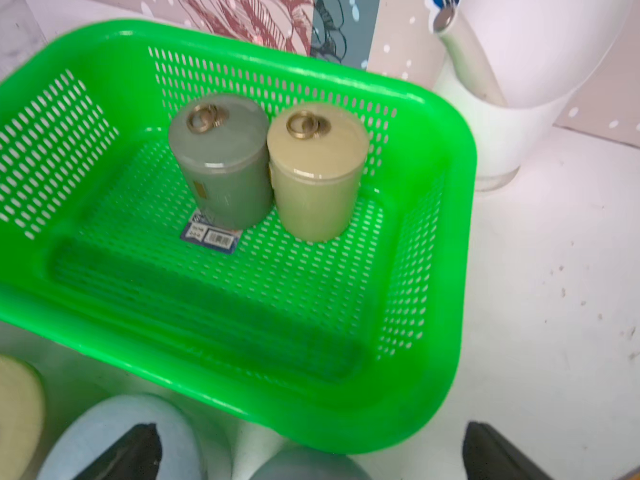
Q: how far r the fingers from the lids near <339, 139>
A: 20.2 centimeters, roughly.
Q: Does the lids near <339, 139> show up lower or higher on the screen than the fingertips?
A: The lids near <339, 139> is higher in the frame.
